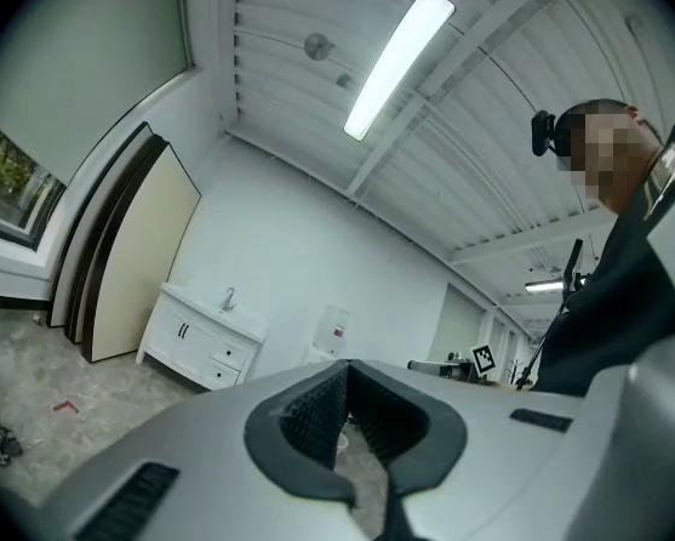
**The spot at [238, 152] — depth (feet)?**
Close to 7.0 ft.

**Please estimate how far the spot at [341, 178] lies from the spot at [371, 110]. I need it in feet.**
Roughly 4.0 ft.

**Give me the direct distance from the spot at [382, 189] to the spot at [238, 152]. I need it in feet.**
Around 6.8 ft.

